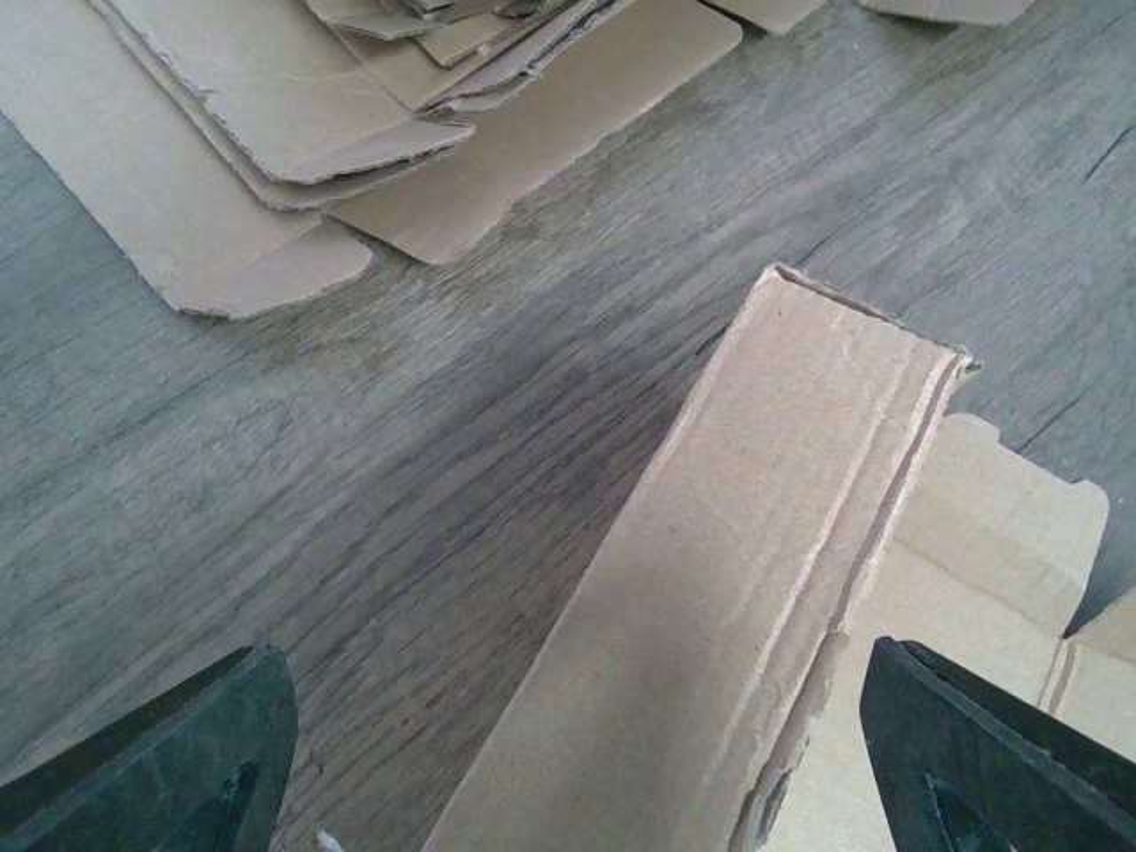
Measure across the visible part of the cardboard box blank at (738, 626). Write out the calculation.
Real span ≈ 4.5 cm
Edges: (602, 546), (824, 677)
Span in pixels = √((824 - 602)² + (677 - 546)²) = 258 px
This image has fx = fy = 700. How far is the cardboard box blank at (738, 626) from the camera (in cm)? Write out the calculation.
Depth = focal length × real span / span in pixels = 700 × 4.5 / 258 = 12.2 cm
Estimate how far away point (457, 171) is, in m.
0.248
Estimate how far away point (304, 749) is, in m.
0.199
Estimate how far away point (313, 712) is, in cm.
20.2
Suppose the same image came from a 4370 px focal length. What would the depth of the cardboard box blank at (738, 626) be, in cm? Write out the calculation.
Depth = focal length × real span / span in pixels = 4370 × 4.5 / 258 = 76.2 cm
